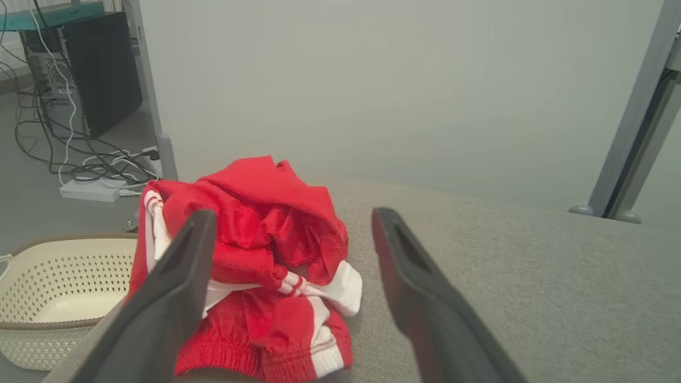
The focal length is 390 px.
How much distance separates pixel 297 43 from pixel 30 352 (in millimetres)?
772

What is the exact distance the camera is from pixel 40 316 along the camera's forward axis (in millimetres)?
761

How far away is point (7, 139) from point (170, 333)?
2197mm

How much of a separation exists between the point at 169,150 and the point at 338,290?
35.53 inches

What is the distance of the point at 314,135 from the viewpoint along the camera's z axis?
87.3cm

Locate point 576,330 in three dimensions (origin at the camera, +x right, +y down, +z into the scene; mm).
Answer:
(177, 105, 308)

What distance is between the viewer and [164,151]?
3.369 ft

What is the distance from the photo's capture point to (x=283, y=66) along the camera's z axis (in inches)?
32.30

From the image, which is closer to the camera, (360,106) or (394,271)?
(394,271)

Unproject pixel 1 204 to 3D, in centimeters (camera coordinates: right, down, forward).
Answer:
(-115.7, 4.5, 119.4)

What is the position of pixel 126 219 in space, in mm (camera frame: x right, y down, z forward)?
(-666, 88, 1148)

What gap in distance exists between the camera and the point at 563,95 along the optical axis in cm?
68.1

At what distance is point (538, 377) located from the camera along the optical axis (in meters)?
0.269

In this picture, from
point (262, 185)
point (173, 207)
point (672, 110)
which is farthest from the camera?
point (672, 110)

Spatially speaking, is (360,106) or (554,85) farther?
(360,106)

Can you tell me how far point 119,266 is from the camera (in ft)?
2.677

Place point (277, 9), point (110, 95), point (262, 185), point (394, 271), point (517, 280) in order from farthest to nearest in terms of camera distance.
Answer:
1. point (110, 95)
2. point (277, 9)
3. point (517, 280)
4. point (262, 185)
5. point (394, 271)

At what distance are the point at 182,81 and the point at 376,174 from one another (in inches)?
20.72

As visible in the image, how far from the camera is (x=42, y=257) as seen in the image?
77.4 cm

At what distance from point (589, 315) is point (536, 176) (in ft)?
1.586

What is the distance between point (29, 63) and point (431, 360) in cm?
195.9

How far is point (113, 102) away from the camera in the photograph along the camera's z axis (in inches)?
65.08

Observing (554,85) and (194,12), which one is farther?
(194,12)
